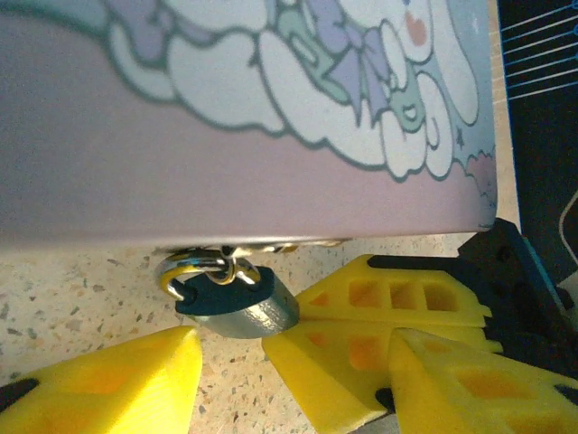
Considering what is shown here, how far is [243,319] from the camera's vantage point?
82 millimetres

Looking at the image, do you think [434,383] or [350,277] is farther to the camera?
[350,277]

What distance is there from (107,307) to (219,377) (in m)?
0.046

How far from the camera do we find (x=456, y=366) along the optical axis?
0.226 ft

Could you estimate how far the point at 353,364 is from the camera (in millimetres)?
102

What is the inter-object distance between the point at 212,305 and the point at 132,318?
0.033 m

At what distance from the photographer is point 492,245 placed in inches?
5.29

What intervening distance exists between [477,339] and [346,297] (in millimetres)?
39

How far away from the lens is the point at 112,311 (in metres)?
0.094

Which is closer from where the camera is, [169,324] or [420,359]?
[420,359]

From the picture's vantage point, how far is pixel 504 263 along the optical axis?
0.128m

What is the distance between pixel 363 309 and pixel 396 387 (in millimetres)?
24

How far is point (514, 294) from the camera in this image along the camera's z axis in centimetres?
12.0

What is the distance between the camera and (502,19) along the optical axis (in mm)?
564

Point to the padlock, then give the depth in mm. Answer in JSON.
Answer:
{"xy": [237, 306], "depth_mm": 79}

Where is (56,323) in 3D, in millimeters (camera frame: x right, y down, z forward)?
(-56, 26, 84)

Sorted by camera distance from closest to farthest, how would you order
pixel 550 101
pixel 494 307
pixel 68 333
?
pixel 68 333 < pixel 494 307 < pixel 550 101

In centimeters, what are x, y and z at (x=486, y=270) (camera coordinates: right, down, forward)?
(7.5, 2.1, 13.3)
